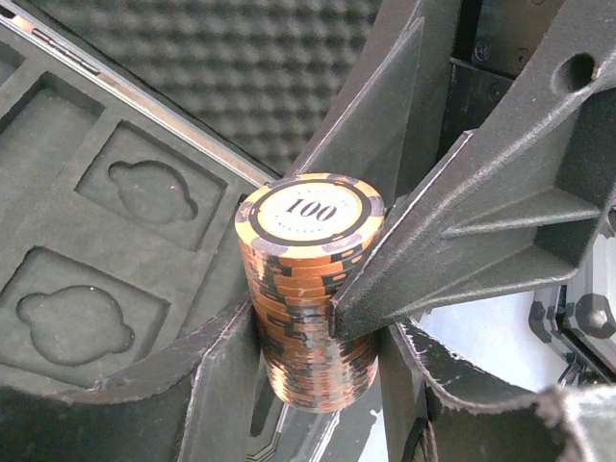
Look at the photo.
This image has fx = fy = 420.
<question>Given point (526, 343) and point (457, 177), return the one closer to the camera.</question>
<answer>Point (457, 177).</answer>
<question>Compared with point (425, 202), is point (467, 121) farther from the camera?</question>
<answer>Yes.</answer>
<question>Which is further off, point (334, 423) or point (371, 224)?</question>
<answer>Point (334, 423).</answer>
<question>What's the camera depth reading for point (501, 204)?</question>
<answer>10.8 centimetres.</answer>
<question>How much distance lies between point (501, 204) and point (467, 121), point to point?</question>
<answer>5.4 centimetres.</answer>
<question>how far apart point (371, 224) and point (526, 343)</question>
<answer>64.1 centimetres.</answer>
